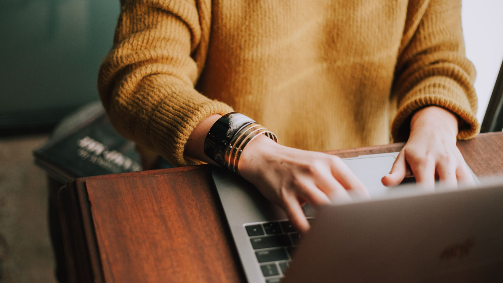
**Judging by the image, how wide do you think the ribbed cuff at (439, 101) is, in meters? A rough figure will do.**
Around 0.11 meters.

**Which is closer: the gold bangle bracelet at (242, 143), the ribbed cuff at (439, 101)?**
The gold bangle bracelet.

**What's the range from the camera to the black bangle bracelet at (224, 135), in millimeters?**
Around 512 millimeters.

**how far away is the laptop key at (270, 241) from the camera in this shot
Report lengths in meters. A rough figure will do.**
Around 0.44 meters.

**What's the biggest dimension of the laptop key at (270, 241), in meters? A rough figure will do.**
Around 0.04 meters.

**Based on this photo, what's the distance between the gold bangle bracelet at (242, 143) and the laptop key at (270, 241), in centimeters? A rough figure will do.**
Around 12 centimeters.

